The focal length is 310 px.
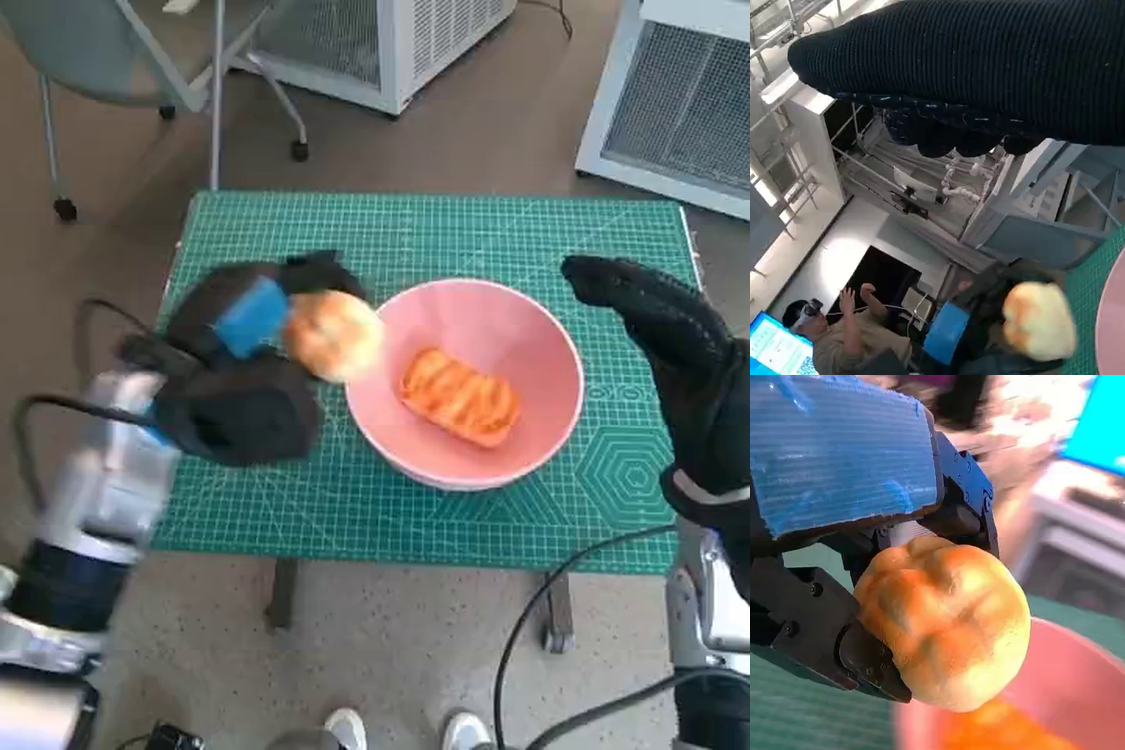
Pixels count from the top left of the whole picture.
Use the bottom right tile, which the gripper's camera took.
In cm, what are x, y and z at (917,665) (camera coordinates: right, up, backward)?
(-0.7, -3.5, -10.4)

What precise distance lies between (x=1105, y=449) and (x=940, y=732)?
108.4 centimetres

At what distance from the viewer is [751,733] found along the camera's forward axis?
210 millimetres

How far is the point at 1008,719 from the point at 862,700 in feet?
0.392

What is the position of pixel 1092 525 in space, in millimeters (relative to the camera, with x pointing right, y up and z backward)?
(466, 113, -921)

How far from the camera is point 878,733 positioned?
23.4 cm

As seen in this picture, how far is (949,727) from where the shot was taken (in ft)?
0.670

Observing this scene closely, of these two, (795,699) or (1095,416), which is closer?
(795,699)

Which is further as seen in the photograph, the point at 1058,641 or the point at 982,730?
the point at 1058,641

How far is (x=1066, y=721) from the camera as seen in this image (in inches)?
10.04

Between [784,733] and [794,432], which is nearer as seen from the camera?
[794,432]

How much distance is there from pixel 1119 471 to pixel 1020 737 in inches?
42.05

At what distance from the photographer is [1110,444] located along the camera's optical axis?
0.990 metres

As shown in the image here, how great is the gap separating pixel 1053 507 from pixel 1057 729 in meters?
0.781

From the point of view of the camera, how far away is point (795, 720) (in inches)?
8.85

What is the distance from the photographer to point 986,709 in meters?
0.208

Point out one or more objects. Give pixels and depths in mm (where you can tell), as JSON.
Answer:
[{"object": "roll", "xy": [945, 621]}, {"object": "bowl", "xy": [1084, 688], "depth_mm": 254}]

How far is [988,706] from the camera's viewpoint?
0.686 ft
